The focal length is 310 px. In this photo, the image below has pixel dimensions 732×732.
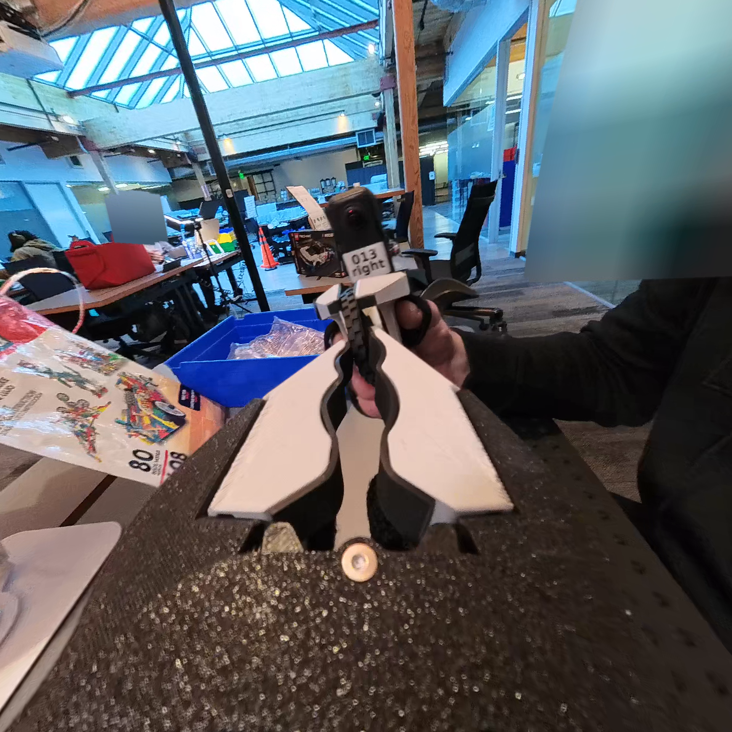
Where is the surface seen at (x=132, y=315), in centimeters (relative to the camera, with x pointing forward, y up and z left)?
(255.3, 42.3, 193.8)

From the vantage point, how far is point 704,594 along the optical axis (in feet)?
0.789

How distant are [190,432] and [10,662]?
0.738 feet

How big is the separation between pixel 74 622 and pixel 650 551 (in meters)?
0.495

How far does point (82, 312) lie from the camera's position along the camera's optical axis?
46.3 centimetres

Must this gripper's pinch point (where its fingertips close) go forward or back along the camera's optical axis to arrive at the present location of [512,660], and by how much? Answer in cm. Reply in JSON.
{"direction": "back", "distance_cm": 11.1}

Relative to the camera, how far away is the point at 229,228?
171.42 inches

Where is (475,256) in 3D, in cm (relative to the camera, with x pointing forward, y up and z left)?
(226.3, 81.0, -81.0)

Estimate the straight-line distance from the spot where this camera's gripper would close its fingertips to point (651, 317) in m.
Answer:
0.336

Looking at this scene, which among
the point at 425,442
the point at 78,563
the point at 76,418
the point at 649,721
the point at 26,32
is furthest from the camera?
the point at 26,32

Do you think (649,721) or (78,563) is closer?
(649,721)

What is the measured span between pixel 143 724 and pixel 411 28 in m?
4.326

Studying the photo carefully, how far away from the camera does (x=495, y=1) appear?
11.438 feet

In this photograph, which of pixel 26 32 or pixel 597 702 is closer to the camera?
pixel 597 702

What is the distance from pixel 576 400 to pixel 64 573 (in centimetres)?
58.1

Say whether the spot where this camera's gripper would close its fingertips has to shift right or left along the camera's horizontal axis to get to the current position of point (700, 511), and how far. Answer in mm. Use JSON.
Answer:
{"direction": "right", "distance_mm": 276}

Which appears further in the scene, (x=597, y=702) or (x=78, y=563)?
(x=78, y=563)

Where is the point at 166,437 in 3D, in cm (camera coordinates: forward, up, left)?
(36.5, -8.5, 23.7)

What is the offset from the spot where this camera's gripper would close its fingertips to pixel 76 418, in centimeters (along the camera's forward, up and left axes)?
(14.8, -6.7, 28.3)

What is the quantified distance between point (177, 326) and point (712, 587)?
343.8cm

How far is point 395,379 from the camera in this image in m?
0.101

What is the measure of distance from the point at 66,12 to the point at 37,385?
16.618 feet

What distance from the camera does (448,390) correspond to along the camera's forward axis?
0.096m

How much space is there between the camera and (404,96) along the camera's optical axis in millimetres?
3137

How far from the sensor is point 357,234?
277mm

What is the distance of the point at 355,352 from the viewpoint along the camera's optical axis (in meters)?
0.132

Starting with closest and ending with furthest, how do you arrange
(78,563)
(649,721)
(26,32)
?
(649,721)
(78,563)
(26,32)
